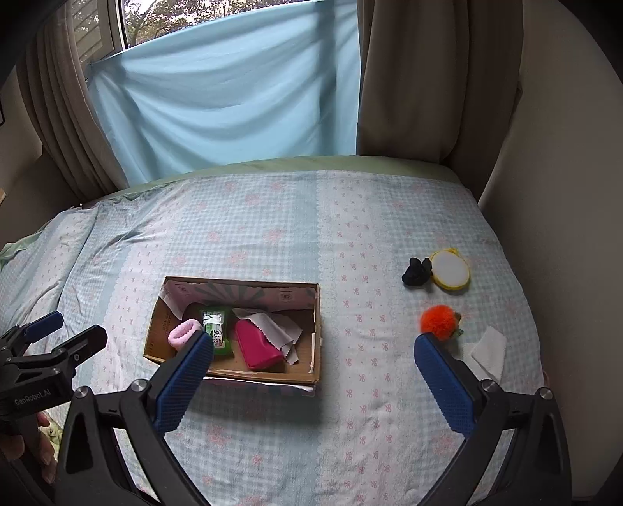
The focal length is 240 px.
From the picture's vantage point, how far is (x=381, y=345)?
0.434 m

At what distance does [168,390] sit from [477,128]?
1.007 meters

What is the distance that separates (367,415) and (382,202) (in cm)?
54.1

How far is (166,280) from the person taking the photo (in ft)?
1.396

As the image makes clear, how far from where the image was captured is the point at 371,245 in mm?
567

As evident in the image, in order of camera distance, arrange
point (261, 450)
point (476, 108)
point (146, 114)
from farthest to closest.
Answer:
point (146, 114) > point (476, 108) > point (261, 450)

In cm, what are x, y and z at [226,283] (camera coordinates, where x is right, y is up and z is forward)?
(-15.8, -3.1, 42.3)

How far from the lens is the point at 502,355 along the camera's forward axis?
36.6 centimetres

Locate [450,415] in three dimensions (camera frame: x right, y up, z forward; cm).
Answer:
(5.5, -5.9, 6.9)

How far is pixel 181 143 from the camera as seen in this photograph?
36.18 inches

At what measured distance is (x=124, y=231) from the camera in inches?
25.96

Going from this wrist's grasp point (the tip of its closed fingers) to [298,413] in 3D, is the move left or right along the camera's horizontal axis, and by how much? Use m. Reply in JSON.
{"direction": "left", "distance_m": 0.024}

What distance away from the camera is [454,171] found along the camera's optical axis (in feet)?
2.576

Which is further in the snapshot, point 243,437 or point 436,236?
point 436,236

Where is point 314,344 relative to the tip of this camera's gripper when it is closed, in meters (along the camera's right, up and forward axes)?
(0.004, -0.085, 0.231)

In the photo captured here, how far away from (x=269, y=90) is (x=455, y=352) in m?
1.062

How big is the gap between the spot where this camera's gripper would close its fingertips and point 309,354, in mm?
329

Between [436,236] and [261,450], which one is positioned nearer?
[261,450]

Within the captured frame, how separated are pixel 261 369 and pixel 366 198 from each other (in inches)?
20.61

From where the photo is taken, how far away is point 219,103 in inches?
30.80

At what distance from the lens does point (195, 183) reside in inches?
29.59

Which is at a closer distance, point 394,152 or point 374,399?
point 374,399

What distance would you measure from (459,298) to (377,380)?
0.268 m

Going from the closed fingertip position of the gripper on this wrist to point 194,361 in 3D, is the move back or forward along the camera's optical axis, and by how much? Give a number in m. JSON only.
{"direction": "back", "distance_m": 0.040}

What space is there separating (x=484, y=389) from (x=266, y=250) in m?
0.549

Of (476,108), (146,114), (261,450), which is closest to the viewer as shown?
(261,450)

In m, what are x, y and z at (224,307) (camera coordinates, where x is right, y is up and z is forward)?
(-0.182, -0.084, 0.472)
